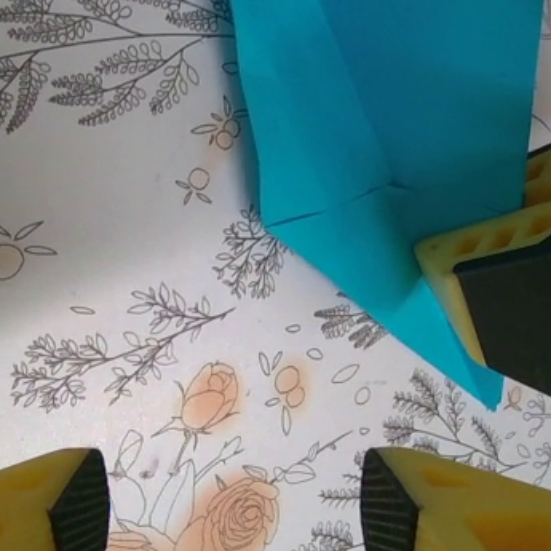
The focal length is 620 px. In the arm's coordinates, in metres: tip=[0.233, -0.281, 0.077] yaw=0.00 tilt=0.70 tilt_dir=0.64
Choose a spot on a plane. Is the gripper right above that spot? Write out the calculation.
Plane: at (379, 39)
Where the gripper would land: (81, 385)
Error right in the image ≈ 0.079 m
Error up in the image ≈ 0.087 m
Image right, in the arm's axes = (cos(yaw), sin(yaw)) = (cos(0.00), sin(0.00)) = (1.000, 0.000)
Image up, in the arm's axes = (-sin(yaw), cos(yaw)) = (0.000, 1.000)
Move = error right · image right + error up · image up = 0.079 · (1.000, 0.000) + 0.087 · (0.000, 1.000) = (0.079, 0.087) m
Goal = tip + move = (0.233, -0.281) + (0.079, 0.087) = (0.312, -0.194) m
Distance to move = √(0.079² + 0.087²) = 0.118 m
Lined up (within 0.02 m)? 0.118 ≥ 0.02, so no
